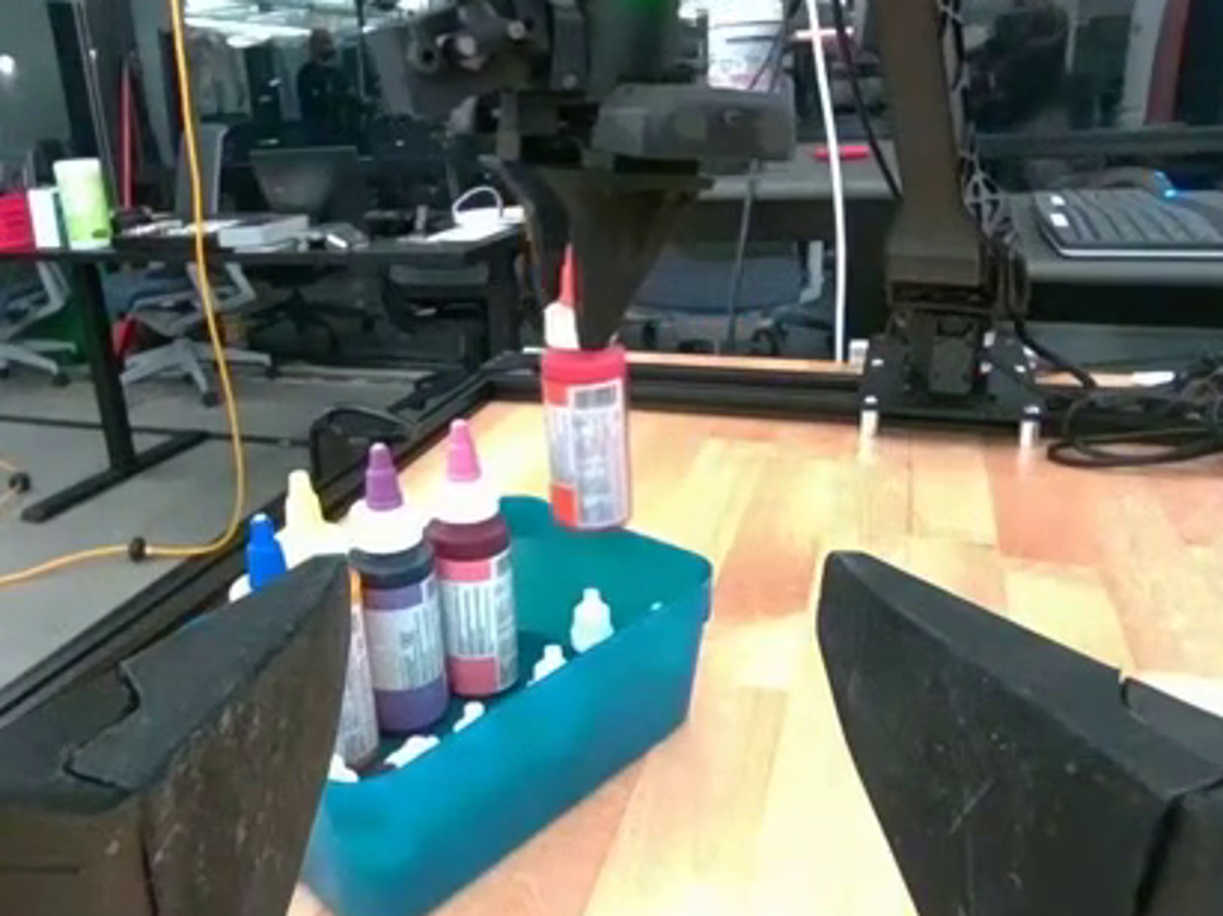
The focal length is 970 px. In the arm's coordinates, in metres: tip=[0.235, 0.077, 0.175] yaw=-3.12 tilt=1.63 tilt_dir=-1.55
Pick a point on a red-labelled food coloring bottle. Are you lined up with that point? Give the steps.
Red-labelled food coloring bottle: pixel (584, 444)
Where the gripper would land if it went straight down: below the image
Error right in the image ≈ 0.018 m
Error up in the image ≈ 0.279 m
Image right, in the arm's axes = (cos(yaw), sin(yaw)) = (cos(-3.12), sin(-3.12)) = (-1.000, -0.022)
Image up, in the arm's axes = (-sin(yaw), cos(yaw)) = (0.022, -1.000)
Move = error right × image right + error up × image up = 0.018 × (-1.000, -0.022) + 0.279 × (0.022, -1.000) = (-0.012, -0.279) m
Target = tip + move = (0.235, 0.077) + (-0.012, -0.279) = (0.223, -0.202) m
Distance to move = √((-0.012)² + (-0.279)²) = 0.279 m
Lined up (within 0.02 m)? 0.279 ≥ 0.02, so no
